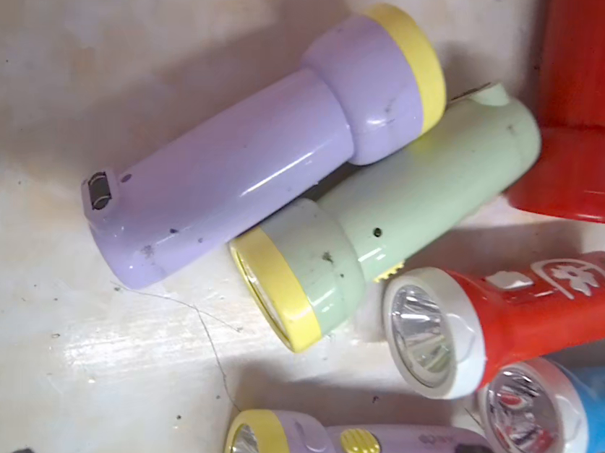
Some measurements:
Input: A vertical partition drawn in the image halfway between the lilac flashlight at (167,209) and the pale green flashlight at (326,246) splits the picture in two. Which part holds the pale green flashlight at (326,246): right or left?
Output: right
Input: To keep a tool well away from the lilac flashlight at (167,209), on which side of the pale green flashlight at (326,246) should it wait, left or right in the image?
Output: right
